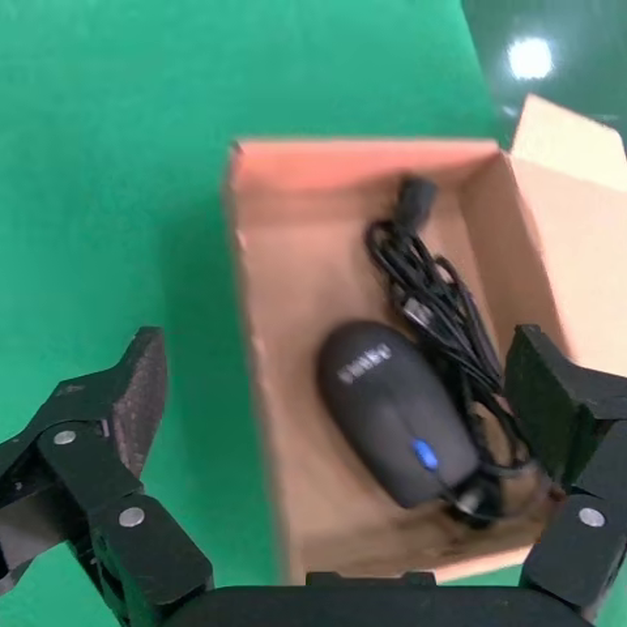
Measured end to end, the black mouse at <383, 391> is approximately 105 mm.
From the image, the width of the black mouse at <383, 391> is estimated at 58 mm.
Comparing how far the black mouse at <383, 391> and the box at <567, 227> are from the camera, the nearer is the black mouse.
